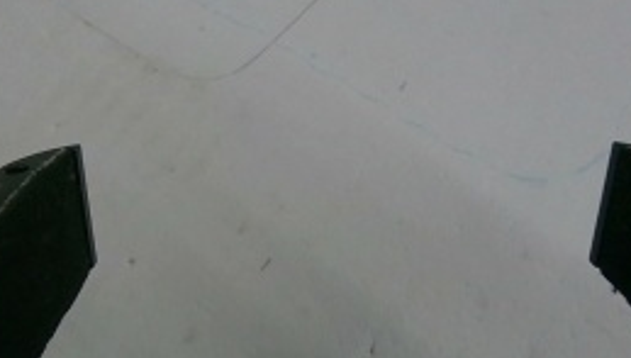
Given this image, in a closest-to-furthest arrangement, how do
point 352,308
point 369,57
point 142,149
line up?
1. point 352,308
2. point 142,149
3. point 369,57

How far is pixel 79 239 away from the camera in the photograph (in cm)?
8.7

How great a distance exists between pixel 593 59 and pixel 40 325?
0.219 m

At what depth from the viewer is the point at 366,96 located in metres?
0.206

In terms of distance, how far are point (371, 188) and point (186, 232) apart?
0.216 feet

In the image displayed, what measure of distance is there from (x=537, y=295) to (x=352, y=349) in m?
0.062

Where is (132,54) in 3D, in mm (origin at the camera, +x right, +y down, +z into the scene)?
(-76, -51, 211)

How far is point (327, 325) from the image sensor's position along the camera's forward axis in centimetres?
16.8

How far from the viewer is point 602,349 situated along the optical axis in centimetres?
16.9

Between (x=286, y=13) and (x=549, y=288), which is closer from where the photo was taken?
(x=549, y=288)

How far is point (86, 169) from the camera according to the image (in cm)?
18.8

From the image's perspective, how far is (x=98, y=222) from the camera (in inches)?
7.08

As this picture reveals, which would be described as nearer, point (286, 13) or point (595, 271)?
point (595, 271)

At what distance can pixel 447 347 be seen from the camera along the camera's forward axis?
0.167m

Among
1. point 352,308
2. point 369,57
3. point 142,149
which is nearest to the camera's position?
point 352,308

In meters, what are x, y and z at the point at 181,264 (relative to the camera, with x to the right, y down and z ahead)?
(-0.044, 0.028, 0.175)

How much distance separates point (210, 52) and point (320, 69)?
0.150 feet

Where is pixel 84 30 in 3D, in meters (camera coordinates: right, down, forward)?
(-0.099, -0.063, 0.216)

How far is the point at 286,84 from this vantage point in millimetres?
207

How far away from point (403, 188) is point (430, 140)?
0.023 metres

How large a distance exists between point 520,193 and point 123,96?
15.2 centimetres

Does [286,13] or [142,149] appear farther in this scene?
[286,13]

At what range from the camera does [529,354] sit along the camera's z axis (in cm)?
16.7
